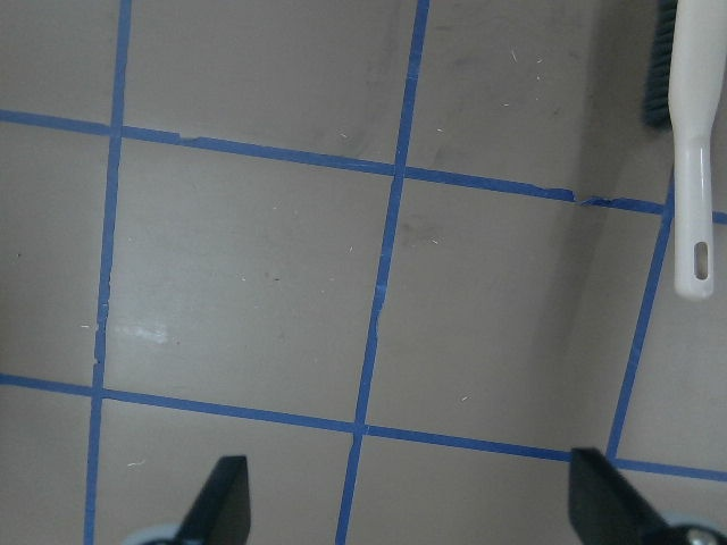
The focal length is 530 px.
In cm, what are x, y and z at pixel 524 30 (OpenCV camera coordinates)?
(13.0, -20.0, 43.0)

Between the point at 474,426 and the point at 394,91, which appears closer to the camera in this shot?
the point at 394,91

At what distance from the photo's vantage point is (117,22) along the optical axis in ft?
1.420

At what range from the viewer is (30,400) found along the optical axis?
0.489m

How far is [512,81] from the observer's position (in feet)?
1.435

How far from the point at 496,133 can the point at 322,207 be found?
161mm

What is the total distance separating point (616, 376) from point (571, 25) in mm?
306

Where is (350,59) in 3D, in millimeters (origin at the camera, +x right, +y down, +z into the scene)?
(-12, -178, 436)

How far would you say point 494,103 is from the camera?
1.445 feet

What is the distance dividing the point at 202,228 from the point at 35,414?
0.241m

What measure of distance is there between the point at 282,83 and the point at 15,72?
225 millimetres

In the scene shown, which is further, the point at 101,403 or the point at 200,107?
the point at 101,403

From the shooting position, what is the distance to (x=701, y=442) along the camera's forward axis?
490 mm

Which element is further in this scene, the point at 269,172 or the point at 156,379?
the point at 156,379

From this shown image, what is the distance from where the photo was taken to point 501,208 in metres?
0.455

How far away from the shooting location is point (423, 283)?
1.531 feet

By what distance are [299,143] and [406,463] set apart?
0.308m

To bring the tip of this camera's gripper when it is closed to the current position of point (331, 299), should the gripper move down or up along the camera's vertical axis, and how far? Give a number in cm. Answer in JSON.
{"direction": "up", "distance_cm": 3.6}

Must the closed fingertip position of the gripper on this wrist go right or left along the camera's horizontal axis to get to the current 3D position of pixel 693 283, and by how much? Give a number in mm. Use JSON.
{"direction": "right", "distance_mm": 221}

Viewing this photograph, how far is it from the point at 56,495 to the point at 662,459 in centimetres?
57.9

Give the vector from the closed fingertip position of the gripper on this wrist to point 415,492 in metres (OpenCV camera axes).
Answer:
(0.036, 0.149, 0.341)

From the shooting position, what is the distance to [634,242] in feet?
1.506

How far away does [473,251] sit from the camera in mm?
461

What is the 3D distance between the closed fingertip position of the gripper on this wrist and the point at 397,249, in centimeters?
31.2

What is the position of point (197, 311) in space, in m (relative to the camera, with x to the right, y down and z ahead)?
(-0.150, 0.033, 0.473)
